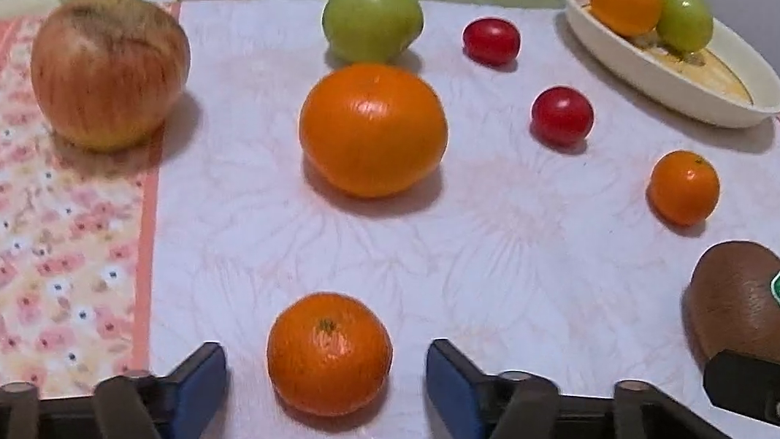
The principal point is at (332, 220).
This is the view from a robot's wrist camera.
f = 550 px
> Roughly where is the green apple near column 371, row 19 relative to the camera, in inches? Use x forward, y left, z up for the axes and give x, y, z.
(10.3, -0.8, 4.2)
